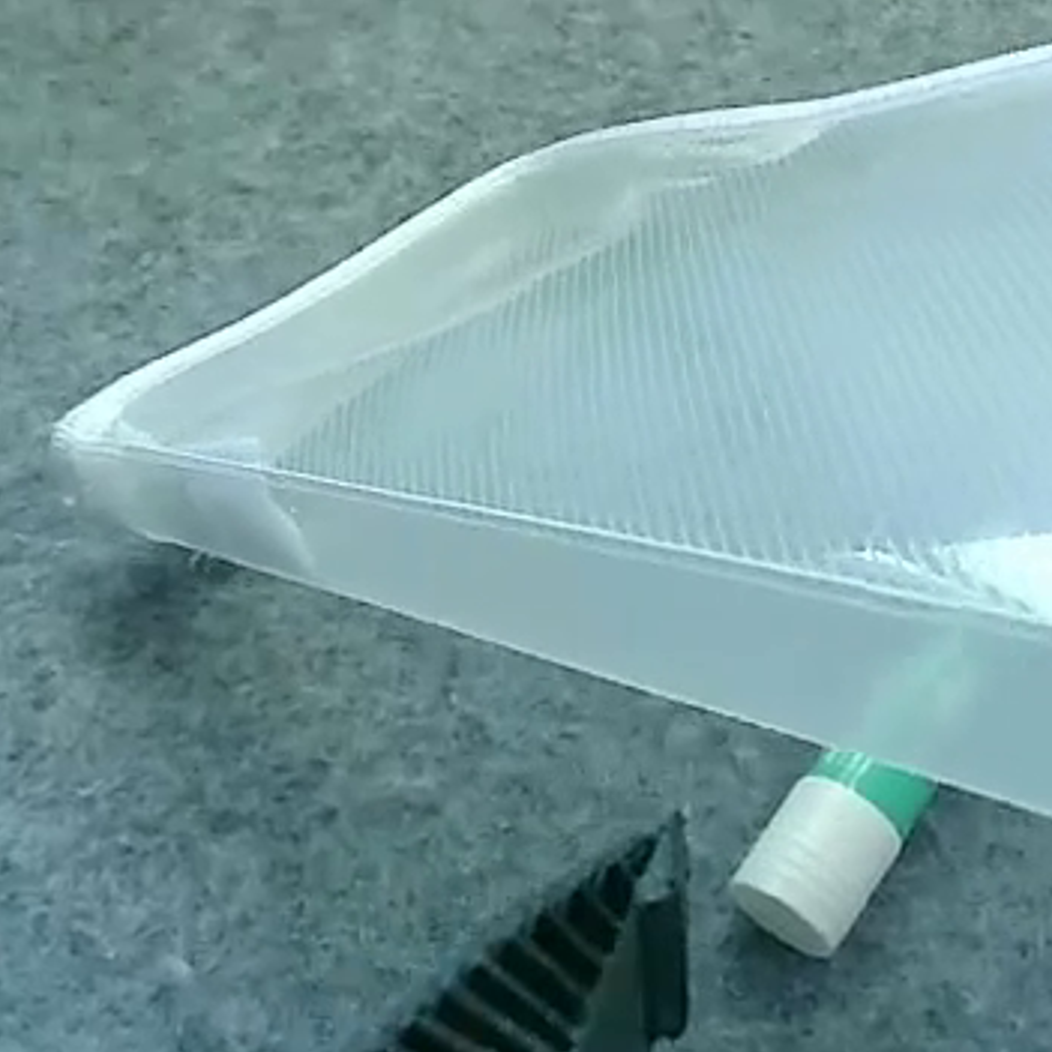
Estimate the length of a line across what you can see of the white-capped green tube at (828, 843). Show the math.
True span ≈ 2.0 cm
Edge pixels: (777, 810), (883, 879)
Apparent span = sqrt((883 - 777)^2 + (879 - 810)^2) = 126 px
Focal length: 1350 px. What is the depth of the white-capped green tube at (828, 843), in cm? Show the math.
Distance from the camera = focal length * true span / apparent span = 1350 * 2.0 / 126 = 21.4 cm
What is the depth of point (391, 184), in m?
0.297
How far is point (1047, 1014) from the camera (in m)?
0.216
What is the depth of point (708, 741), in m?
0.237
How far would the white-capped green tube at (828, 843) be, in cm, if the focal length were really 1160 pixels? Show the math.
Distance from the camera = focal length * true span / apparent span = 1160 * 2.0 / 126 = 18.4 cm
